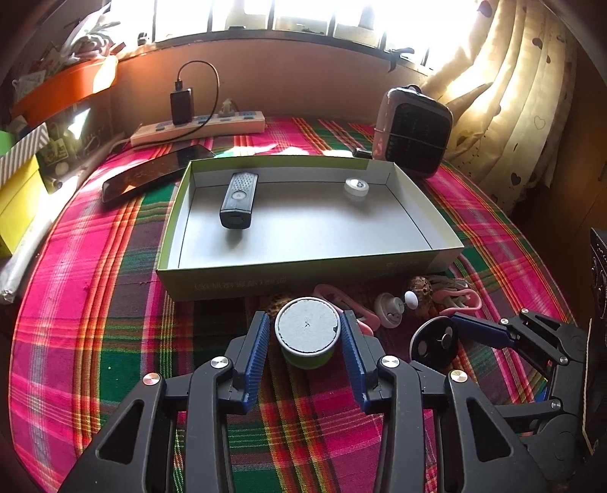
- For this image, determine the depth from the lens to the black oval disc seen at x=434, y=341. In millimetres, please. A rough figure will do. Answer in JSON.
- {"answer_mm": 131}
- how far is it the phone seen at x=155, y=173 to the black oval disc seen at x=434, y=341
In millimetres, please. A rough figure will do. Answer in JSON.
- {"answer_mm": 330}
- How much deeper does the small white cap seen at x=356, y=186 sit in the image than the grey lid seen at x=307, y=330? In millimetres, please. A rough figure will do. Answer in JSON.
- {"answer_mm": 120}
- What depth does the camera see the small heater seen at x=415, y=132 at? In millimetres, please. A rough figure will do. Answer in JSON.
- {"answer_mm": 268}
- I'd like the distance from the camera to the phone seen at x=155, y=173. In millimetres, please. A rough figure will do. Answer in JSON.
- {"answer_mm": 234}
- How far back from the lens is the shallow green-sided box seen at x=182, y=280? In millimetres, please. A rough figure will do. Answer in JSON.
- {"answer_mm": 129}
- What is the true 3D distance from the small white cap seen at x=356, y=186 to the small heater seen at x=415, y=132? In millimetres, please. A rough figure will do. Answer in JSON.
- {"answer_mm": 145}
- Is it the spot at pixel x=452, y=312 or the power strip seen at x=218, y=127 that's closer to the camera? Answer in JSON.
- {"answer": "spot at pixel x=452, y=312"}
